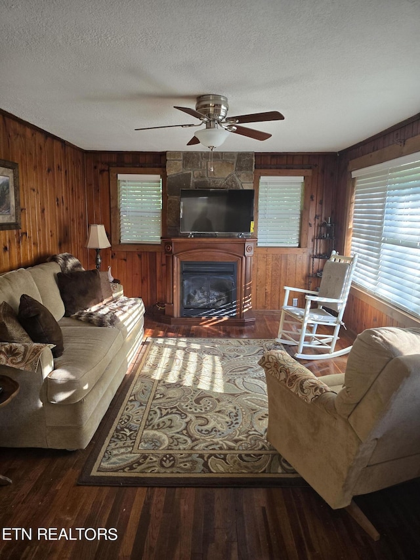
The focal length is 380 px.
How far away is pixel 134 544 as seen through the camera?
1.78m

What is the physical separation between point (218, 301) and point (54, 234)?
7.71 feet

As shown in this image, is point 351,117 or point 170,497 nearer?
point 170,497

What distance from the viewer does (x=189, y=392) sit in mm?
3289

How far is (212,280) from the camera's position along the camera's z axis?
17.8ft

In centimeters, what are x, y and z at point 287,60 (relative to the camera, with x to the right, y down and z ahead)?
(45, -128, 221)

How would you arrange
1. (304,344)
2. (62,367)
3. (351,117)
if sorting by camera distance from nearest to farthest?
(62,367)
(351,117)
(304,344)

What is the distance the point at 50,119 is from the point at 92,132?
0.68 meters

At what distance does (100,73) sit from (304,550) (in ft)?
9.52

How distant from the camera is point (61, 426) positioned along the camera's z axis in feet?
7.82

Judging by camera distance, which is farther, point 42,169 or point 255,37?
point 42,169

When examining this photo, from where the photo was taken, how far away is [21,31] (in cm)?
191

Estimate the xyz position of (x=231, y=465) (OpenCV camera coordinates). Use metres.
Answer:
(0.14, 1.15, 2.35)

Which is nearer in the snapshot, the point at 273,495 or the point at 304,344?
the point at 273,495

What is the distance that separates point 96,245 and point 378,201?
11.4ft

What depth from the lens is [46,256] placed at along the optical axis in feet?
14.6

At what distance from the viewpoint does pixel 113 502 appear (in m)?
2.04

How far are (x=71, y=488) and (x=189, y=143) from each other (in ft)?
10.1

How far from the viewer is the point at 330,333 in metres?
5.11

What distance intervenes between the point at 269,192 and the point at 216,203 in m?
0.86

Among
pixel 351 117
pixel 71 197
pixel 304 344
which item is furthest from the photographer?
pixel 71 197

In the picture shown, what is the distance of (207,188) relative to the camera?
546 cm

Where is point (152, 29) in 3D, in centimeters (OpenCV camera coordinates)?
(-28, -123, 186)
